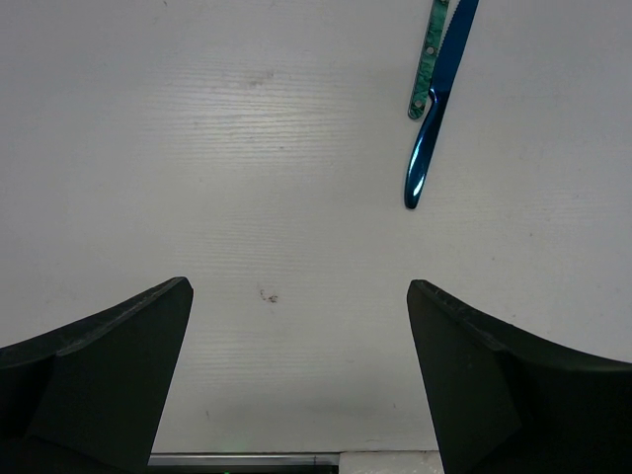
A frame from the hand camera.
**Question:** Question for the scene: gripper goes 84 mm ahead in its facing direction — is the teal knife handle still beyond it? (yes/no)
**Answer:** yes

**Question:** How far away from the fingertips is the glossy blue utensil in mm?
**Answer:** 270 mm

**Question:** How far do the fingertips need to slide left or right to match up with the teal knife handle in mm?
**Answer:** right: 103 mm

